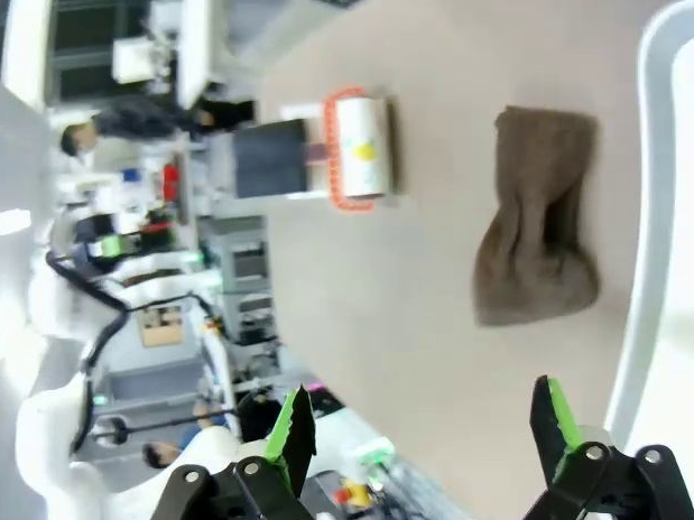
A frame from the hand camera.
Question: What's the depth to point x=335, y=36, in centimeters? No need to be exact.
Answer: Approximately 50 cm

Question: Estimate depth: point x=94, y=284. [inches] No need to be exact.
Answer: Approximately 20 in

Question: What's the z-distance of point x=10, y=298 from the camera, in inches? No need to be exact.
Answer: Approximately 114 in

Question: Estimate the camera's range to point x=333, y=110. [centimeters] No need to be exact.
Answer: Approximately 41 cm

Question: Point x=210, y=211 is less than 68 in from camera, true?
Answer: No

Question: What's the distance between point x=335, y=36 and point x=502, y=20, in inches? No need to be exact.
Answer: Approximately 11 in

